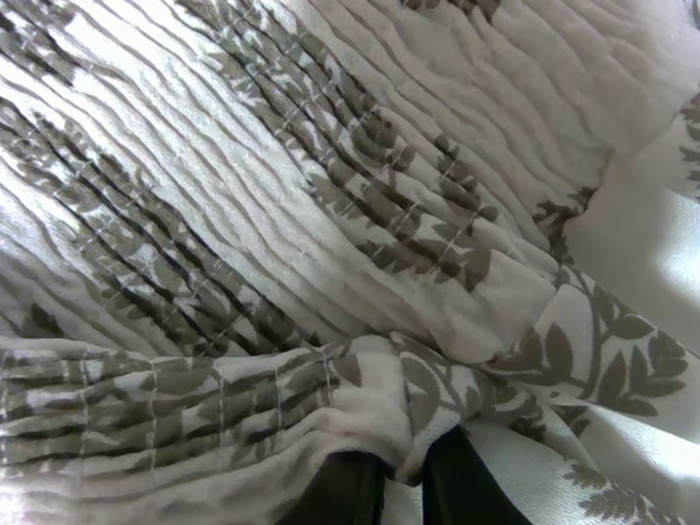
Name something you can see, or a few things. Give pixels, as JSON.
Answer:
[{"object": "clothes", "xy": [360, 219]}]

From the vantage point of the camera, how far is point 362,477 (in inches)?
2.60

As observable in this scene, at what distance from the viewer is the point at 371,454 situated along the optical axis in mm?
74

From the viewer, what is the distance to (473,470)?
6.5 cm

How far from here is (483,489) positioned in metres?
0.060

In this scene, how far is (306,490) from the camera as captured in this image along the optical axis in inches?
2.46

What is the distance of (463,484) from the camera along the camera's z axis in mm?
61
